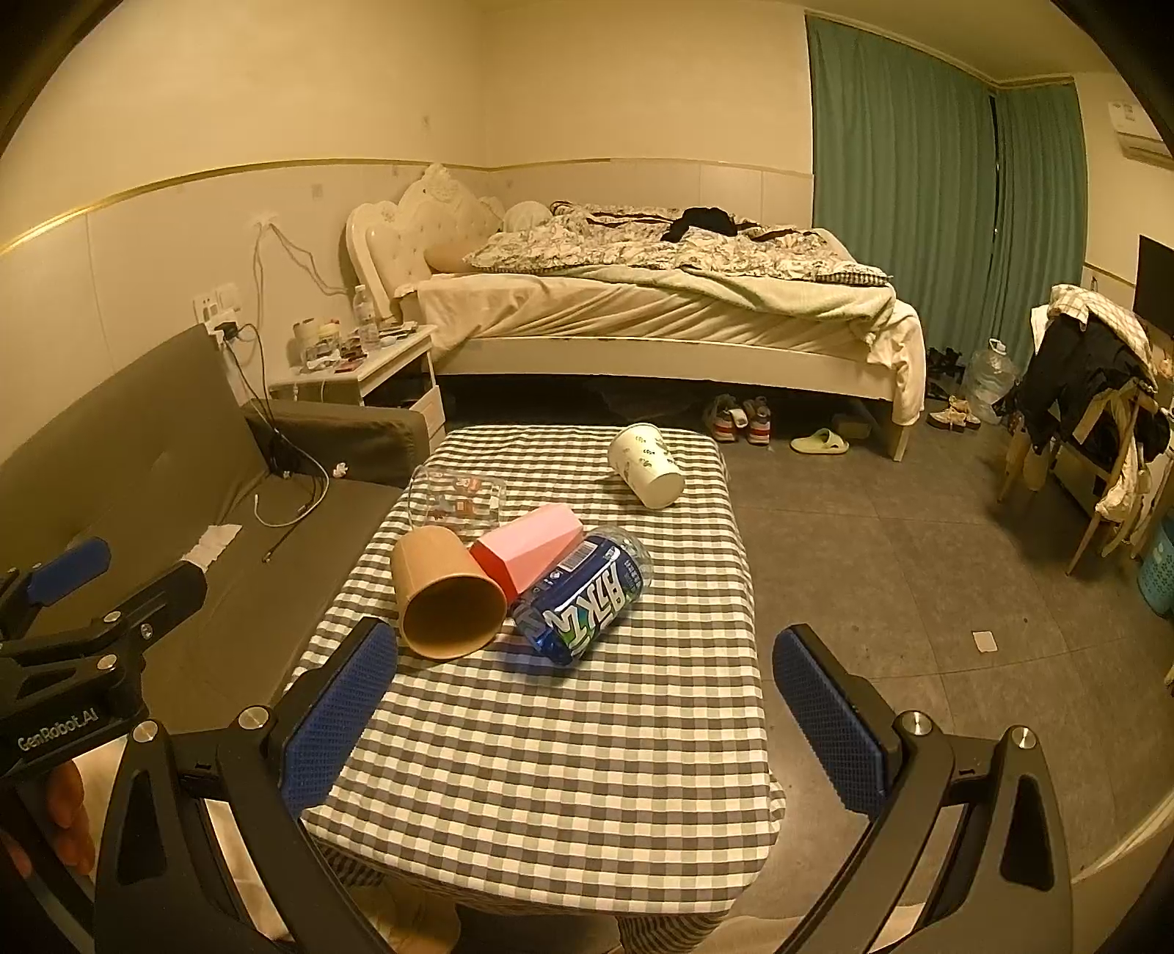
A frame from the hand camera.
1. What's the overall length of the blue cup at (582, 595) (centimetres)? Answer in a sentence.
The physical length of the blue cup at (582, 595) comes to roughly 11.9 centimetres.
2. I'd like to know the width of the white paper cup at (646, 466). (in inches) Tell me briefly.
The white paper cup at (646, 466) measures 2.3 inches across.
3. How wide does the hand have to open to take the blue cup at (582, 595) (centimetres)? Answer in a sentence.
The estimated width of the blue cup at (582, 595) is 6.2 centimetres.
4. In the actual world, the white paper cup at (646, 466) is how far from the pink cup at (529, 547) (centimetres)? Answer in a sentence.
The distance from the white paper cup at (646, 466) to the pink cup at (529, 547) is 17.1 centimetres.
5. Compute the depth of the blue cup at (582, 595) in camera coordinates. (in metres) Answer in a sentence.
The blue cup at (582, 595) has a depth from the camera of 0.326 metres.
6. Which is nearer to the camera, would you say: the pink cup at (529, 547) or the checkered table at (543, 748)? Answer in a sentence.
Between the pink cup at (529, 547) and the checkered table at (543, 748), the one closer to the camera is the checkered table.
